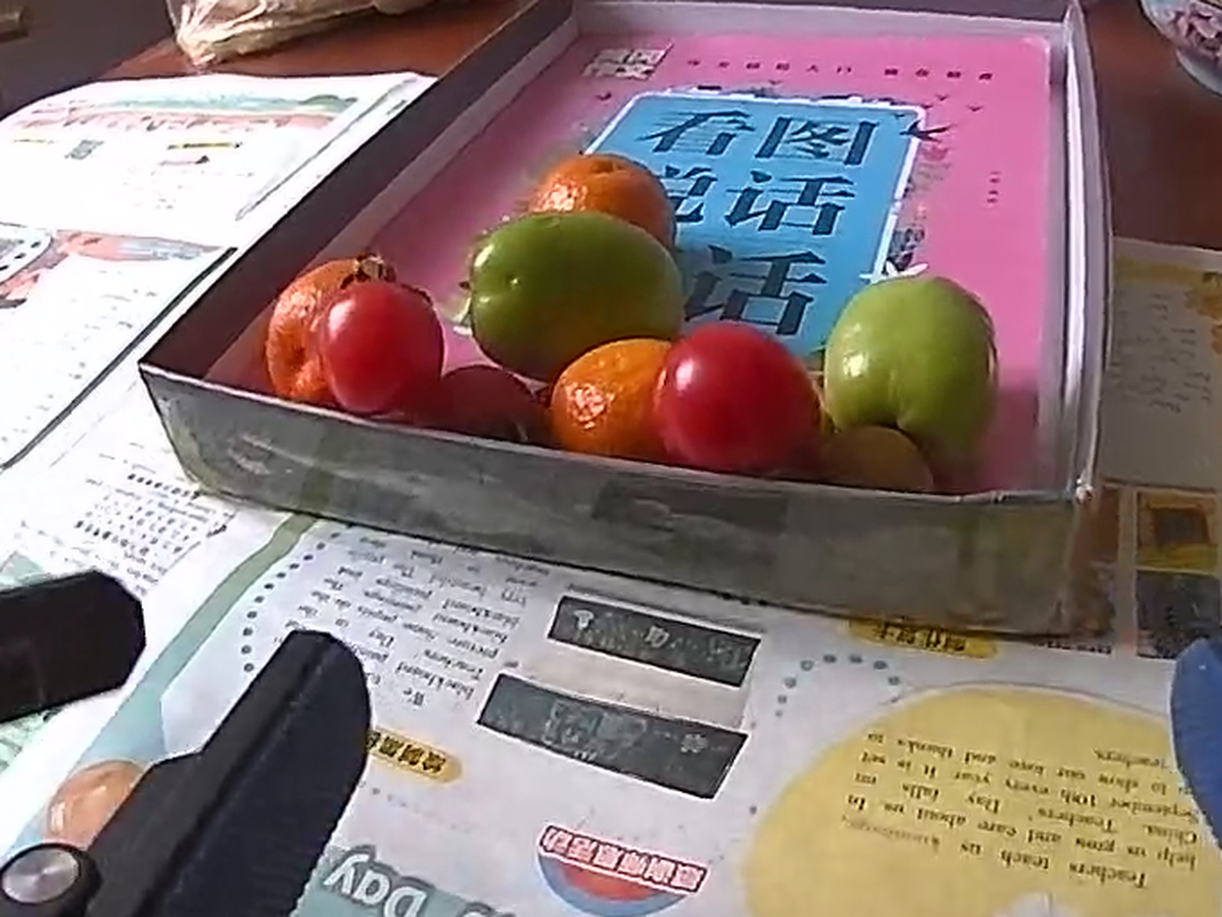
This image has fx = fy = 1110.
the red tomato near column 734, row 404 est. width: 3 centimeters
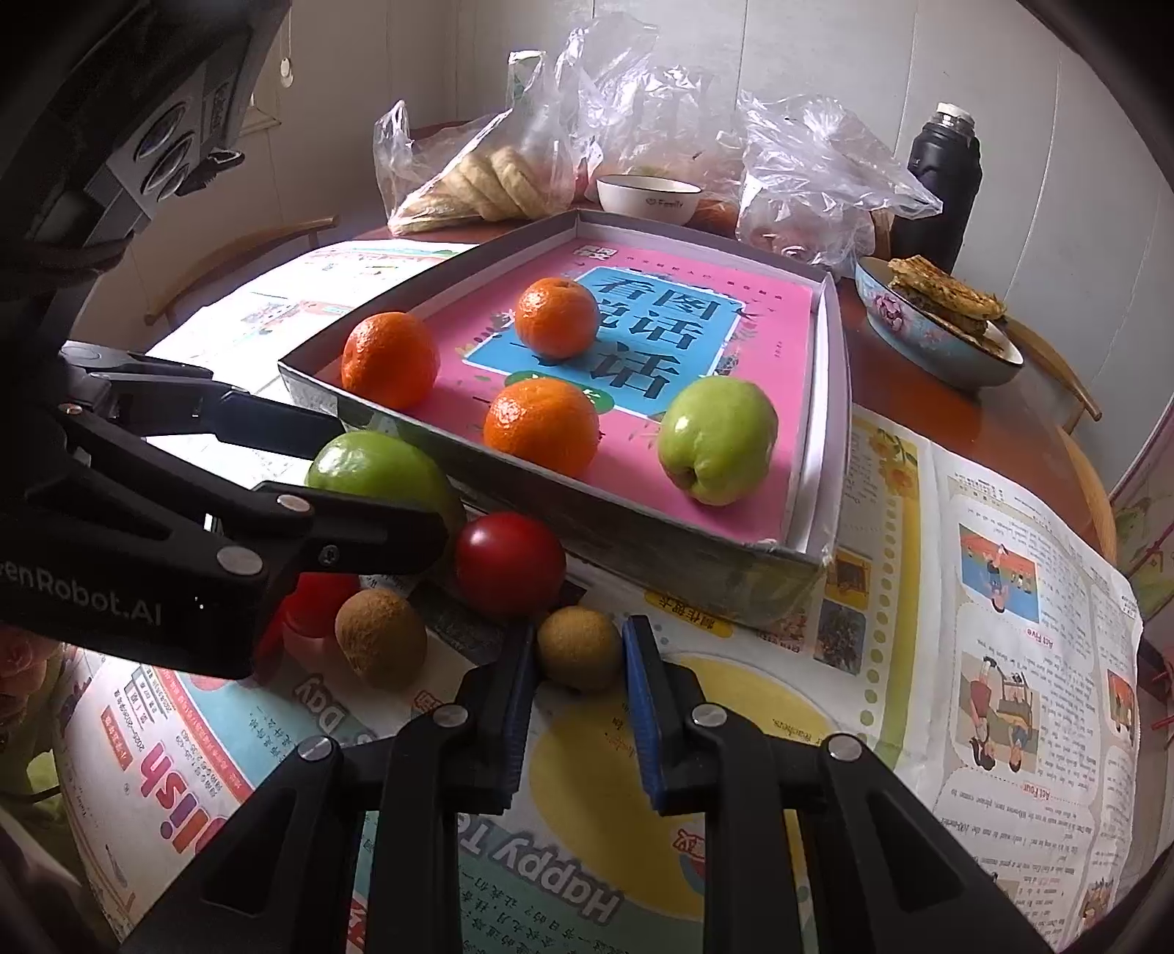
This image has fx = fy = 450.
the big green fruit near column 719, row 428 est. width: 4 centimeters
